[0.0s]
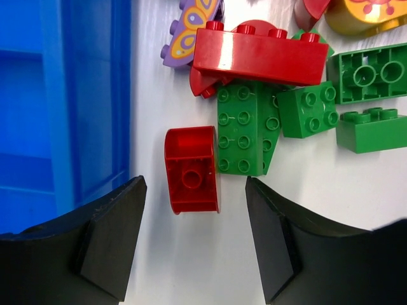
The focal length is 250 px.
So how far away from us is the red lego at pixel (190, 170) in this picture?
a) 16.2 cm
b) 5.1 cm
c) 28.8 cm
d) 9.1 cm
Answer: a
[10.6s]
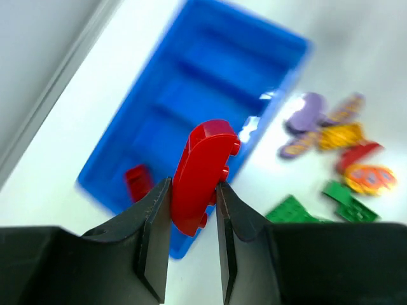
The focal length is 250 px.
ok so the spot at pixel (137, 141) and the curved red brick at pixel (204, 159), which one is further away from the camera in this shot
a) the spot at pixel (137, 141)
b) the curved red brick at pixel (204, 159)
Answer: a
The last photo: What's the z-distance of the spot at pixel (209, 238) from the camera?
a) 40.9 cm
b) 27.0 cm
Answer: a
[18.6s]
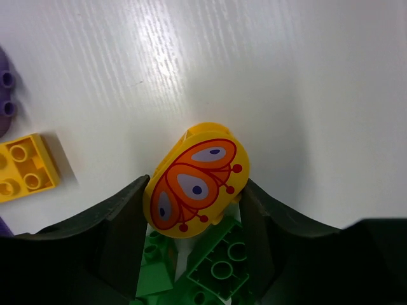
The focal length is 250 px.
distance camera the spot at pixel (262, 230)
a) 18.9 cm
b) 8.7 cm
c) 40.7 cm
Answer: b
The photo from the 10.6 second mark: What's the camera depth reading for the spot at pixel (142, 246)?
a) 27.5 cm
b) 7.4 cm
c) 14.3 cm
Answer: b
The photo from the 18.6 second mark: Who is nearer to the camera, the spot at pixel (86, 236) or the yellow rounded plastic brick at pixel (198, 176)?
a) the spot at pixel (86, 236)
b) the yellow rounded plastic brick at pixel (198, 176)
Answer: a
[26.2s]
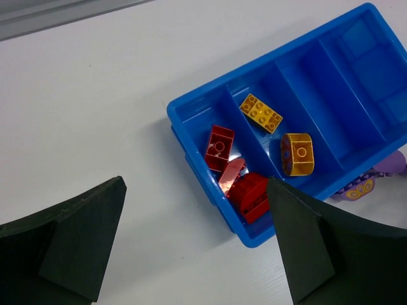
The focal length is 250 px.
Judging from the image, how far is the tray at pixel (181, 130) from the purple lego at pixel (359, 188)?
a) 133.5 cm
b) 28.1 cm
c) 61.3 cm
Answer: b
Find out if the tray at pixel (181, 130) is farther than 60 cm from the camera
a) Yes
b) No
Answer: b
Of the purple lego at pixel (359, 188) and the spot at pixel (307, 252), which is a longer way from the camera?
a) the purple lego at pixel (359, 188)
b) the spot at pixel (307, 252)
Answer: a
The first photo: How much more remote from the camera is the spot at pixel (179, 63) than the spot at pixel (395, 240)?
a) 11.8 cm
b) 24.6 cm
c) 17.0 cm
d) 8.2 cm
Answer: a
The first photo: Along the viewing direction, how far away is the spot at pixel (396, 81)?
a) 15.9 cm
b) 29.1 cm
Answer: a
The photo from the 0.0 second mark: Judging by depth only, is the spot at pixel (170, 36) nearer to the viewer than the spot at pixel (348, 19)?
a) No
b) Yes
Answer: a
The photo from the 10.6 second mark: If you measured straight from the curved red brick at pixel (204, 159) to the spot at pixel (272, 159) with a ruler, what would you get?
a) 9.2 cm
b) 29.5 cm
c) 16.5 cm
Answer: b
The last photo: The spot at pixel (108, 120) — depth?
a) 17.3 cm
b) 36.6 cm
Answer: b
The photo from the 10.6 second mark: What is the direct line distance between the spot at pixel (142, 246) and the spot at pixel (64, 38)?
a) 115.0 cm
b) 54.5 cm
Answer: b
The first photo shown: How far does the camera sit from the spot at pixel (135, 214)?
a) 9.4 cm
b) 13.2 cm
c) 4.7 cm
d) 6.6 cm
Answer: b
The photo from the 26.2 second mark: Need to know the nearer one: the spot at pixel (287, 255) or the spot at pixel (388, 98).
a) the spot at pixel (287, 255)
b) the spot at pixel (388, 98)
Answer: a
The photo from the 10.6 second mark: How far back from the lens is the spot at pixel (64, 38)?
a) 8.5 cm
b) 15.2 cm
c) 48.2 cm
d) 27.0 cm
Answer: c
